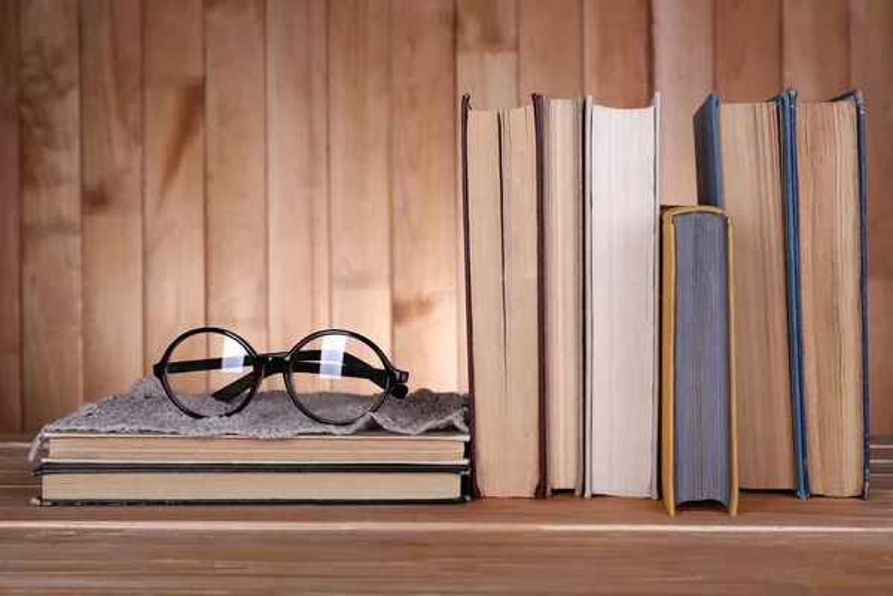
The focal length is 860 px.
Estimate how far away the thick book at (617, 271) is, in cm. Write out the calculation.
Endpoints: (622, 108), (619, 496)
True size ≈ 28.7 cm
Size in pixels = √((622 - 619)² + (496 - 108)²) = 388 px
Distance = focal length · true size / size in pixels = 860 · 28.7 / 388 = 63.6 cm
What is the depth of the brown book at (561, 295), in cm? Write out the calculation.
Endpoints: (558, 98), (558, 490)
True size ≈ 29.3 cm
Size in pixels = 490 - 98 = 392 px
Distance = focal length · true size / size in pixels = 860 · 29.3 / 392 = 64.3 cm
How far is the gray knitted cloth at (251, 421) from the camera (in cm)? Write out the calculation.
Endpoints: (44, 427), (468, 396)
True size ≈ 32.6 cm
Size in pixels = √((468 - 44)² + (427 - 396)²) = 425 px
Distance = focal length · true size / size in pixels = 860 · 32.6 / 425 = 66.0 cm
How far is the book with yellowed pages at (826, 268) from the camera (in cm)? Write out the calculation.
Endpoints: (829, 100), (836, 495)
True size ≈ 29.4 cm
Size in pixels = √((836 - 829)² + (495 - 100)²) = 395 px
Distance = focal length · true size / size in pixels = 860 · 29.4 / 395 = 64.0 cm
